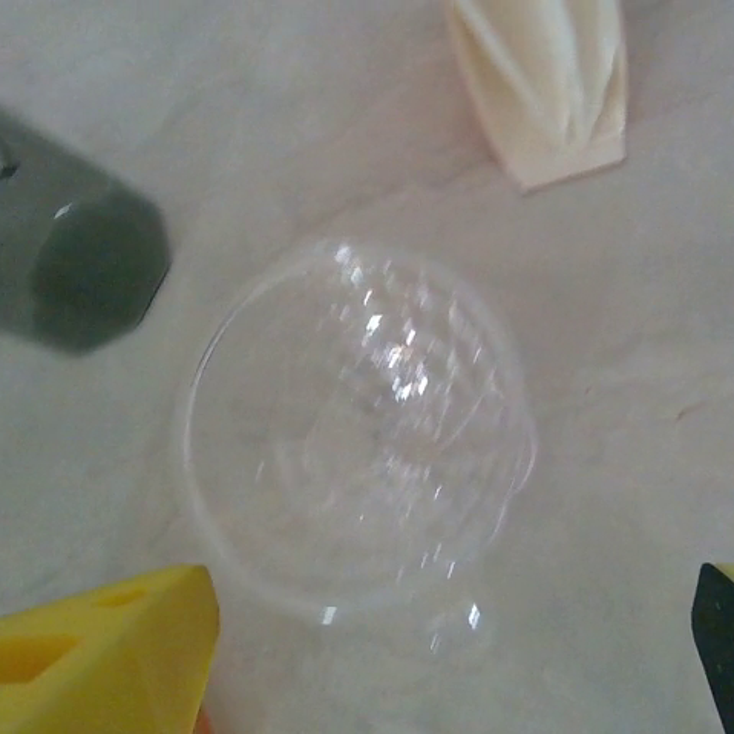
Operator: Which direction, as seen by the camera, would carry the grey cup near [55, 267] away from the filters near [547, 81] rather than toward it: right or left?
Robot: left
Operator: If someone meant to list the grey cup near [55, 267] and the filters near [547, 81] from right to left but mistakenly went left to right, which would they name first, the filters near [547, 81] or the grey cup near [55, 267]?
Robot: the grey cup
